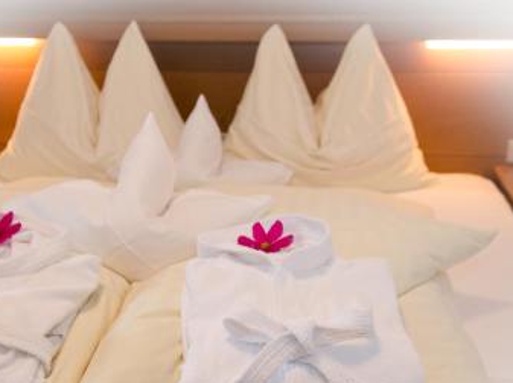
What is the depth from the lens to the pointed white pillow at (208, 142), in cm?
192.4
